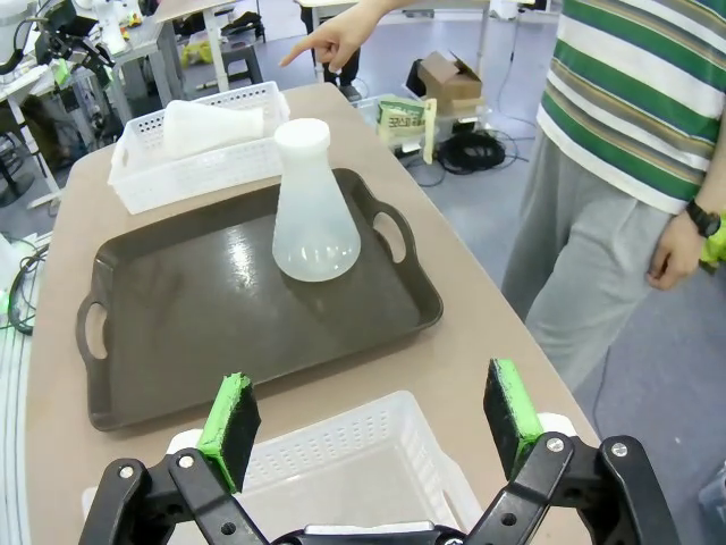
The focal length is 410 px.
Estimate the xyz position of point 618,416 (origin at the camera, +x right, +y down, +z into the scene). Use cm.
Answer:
(86.4, 45.6, 115.0)

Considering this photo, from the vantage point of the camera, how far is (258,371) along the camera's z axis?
39.8cm

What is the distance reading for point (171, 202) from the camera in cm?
57.6

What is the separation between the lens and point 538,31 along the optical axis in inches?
153.75

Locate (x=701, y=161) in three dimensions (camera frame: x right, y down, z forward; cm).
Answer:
(43.0, -15.2, 37.7)

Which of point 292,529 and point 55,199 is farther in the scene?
point 55,199

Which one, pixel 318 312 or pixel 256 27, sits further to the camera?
pixel 256 27

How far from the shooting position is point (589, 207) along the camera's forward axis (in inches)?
22.25

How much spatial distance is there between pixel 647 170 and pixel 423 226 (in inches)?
12.52

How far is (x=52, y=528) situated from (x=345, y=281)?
44.3 centimetres

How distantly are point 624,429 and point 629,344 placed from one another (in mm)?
354

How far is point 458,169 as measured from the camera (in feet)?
6.701

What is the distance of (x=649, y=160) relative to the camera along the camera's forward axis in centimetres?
42.7

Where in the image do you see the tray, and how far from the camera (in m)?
[228, 329], 0.431 m

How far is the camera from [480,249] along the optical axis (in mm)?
1709

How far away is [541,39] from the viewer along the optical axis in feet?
12.114

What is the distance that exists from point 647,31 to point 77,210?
2.928ft

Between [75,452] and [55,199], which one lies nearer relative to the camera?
[75,452]
